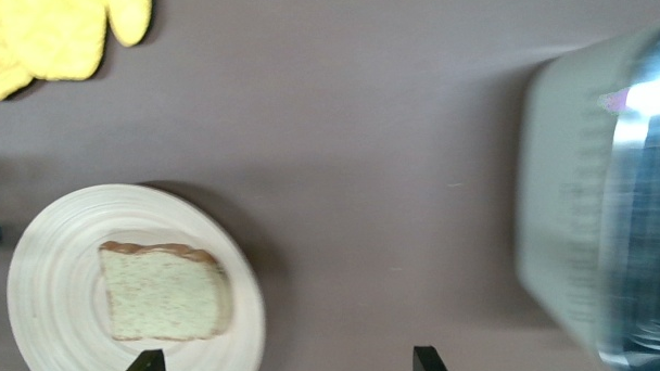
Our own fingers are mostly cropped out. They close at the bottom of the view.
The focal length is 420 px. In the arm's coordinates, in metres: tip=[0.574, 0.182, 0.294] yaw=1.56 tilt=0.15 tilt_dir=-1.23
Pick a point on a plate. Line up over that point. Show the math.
Plate: pixel (58, 298)
Going straight down, the gripper lands at: (343, 212)
Offset right in the picture ≈ -0.337 m
Offset up in the picture ≈ -0.106 m
Picture right, in the arm's axes = (cos(yaw), sin(yaw)) = (cos(1.56), sin(1.56)) = (0.011, 1.000)
Picture up, in the arm's axes = (-sin(yaw), cos(yaw)) = (-1.000, 0.011)
Move = offset right × picture right + offset up × picture up = -0.337 × (0.011, 1.000) + (-0.106) × (-1.000, 0.011) = (0.102, -0.338) m
Goal = tip + move = (0.574, 0.182) + (0.102, -0.338) = (0.676, -0.156) m
Distance to move = √(0.102² + (-0.338)²) = 0.353 m
Already lined up (within 0.02 m)? 0.353 ≥ 0.02, so no
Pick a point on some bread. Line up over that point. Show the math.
Bread: pixel (168, 290)
Going straight down, the gripper lands at: (343, 212)
Offset right in the picture ≈ -0.192 m
Offset up in the picture ≈ -0.086 m
Picture right, in the arm's axes = (cos(yaw), sin(yaw)) = (cos(1.56), sin(1.56)) = (0.011, 1.000)
Picture up, in the arm's axes = (-sin(yaw), cos(yaw)) = (-1.000, 0.011)
Move = offset right × picture right + offset up × picture up = -0.192 × (0.011, 1.000) + (-0.086) × (-1.000, 0.011) = (0.084, -0.193) m
Goal = tip + move = (0.574, 0.182) + (0.084, -0.193) = (0.658, -0.011) m
Distance to move = √(0.084² + (-0.193)²) = 0.210 m
Already lined up (within 0.02 m)? 0.210 ≥ 0.02, so no
